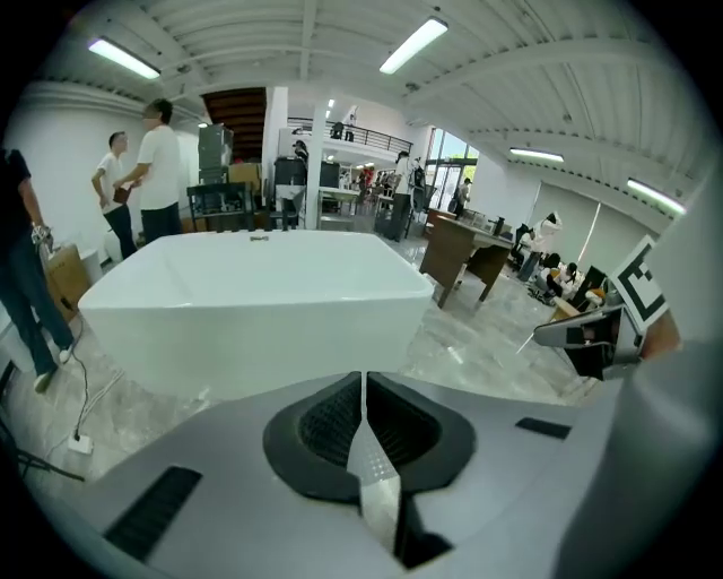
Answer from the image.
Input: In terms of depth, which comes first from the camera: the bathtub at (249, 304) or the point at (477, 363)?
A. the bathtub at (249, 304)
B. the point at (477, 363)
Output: A.
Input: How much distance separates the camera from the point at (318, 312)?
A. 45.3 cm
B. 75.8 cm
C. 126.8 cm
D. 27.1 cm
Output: A.
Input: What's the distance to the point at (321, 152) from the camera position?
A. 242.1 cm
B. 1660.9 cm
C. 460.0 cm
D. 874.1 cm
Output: A.
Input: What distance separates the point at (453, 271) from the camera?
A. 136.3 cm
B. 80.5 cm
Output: A.
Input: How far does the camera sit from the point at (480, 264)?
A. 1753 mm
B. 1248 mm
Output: A.
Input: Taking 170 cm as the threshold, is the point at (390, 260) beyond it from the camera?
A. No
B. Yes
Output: A.
